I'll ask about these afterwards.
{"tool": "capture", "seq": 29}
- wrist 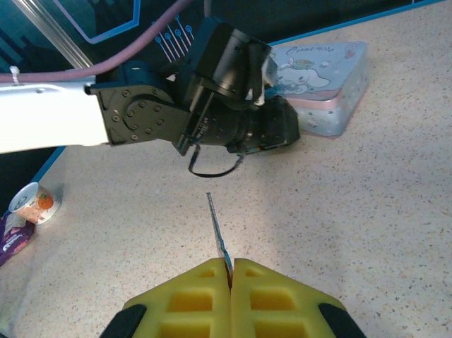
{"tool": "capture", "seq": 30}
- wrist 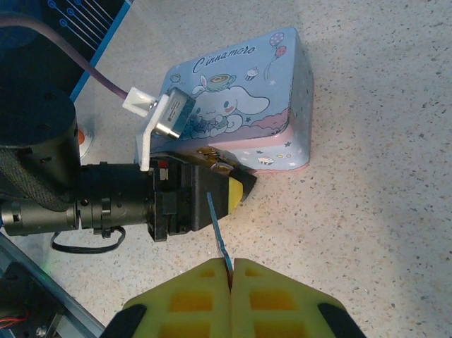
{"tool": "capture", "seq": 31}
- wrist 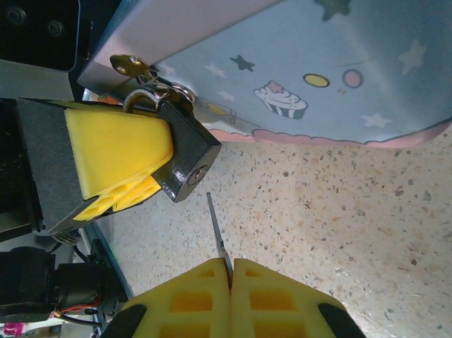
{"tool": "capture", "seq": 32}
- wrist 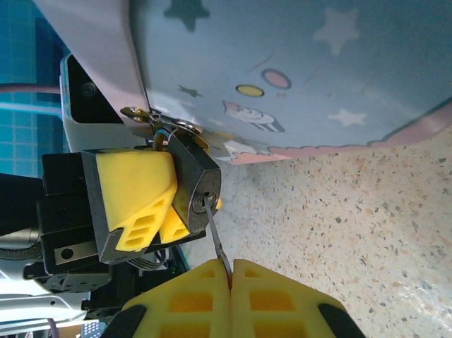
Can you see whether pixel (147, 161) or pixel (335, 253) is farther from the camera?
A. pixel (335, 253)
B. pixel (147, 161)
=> A
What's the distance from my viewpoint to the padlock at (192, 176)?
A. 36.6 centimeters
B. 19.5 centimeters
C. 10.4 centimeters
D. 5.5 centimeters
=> C
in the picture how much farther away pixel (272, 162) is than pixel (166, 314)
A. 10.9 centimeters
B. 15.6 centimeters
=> B
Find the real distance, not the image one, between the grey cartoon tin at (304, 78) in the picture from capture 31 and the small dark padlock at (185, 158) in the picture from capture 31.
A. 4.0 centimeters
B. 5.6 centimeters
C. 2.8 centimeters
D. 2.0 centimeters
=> B
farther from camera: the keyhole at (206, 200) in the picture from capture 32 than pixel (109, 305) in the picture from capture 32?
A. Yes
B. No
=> B
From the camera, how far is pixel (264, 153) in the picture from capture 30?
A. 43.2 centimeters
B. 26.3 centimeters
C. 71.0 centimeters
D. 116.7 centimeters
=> B
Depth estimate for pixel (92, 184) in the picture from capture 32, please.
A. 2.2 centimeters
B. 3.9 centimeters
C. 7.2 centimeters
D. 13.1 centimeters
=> D
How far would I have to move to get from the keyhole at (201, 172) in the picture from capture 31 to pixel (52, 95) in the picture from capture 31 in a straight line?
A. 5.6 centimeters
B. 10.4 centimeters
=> B
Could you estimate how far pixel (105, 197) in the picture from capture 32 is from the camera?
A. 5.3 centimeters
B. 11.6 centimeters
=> B
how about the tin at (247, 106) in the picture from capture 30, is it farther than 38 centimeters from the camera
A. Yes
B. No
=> B
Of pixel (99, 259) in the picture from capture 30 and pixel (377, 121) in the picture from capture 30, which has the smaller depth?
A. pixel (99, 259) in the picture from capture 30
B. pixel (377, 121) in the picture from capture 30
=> B
